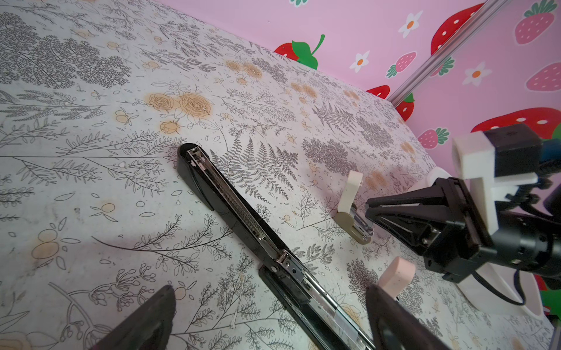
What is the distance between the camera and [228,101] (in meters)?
0.307

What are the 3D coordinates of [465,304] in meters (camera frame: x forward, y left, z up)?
(0.331, -0.327, -0.192)

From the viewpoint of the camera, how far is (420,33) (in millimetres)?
598

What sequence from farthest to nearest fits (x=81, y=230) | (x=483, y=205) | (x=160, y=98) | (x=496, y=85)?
(x=496, y=85) → (x=160, y=98) → (x=483, y=205) → (x=81, y=230)

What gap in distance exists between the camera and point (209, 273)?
0.176 meters

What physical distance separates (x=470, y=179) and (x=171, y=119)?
1.074ft

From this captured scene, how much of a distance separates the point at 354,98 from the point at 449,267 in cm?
50.1

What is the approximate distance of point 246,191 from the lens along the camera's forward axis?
0.784ft

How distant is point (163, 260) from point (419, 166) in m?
0.653

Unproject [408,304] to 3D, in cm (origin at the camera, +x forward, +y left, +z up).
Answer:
(27.2, -19.0, -15.8)

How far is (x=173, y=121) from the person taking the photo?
0.239 metres

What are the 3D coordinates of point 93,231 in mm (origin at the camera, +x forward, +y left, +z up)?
(153, 140, -35)

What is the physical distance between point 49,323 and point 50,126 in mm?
153

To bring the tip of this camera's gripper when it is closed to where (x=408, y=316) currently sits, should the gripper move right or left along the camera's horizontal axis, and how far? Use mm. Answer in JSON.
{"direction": "right", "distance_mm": 49}

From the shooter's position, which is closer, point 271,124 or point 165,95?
point 165,95

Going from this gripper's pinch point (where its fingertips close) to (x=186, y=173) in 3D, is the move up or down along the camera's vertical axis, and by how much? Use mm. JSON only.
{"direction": "up", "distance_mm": 60}

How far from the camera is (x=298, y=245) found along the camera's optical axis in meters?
0.234

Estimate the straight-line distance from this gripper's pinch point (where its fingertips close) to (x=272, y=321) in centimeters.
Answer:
11.0

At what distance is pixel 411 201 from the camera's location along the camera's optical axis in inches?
9.31

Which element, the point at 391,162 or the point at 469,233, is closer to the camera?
the point at 469,233

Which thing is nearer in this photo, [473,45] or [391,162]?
[391,162]

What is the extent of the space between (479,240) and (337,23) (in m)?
0.542

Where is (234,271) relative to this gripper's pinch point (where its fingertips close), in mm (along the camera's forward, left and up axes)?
(93, 36, -28)

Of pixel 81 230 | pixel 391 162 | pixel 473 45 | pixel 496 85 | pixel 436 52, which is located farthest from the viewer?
pixel 436 52

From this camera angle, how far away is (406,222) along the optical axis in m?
0.256

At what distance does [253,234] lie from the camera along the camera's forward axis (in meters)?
0.186

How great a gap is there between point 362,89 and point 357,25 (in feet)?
0.738
